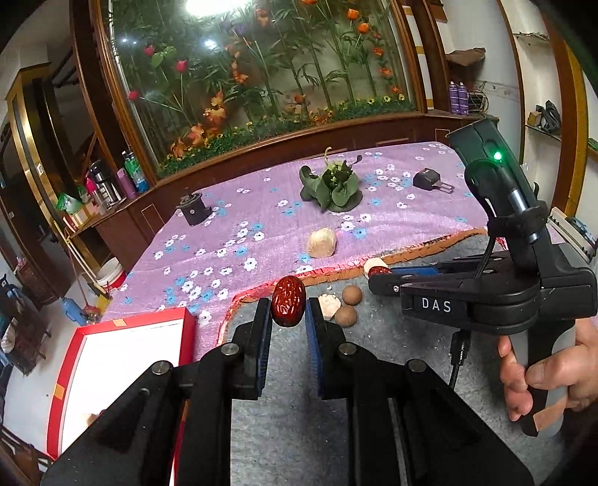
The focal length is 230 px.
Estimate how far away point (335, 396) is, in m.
0.063
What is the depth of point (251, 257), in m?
0.361
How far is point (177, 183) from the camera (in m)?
1.292
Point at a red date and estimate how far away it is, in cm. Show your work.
Location: (287, 306)
Opposite edges: (271, 299), (305, 303)
Apparent span = sqrt((305 - 271)^2 + (303 - 299)^2) = 34 px
True span: about 1.8 cm
Distance from the camera = focal length * true span / apparent span = 230 * 1.8 / 34 = 12.2 cm
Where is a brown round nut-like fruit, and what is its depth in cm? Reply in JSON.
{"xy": [351, 292], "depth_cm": 22.6}
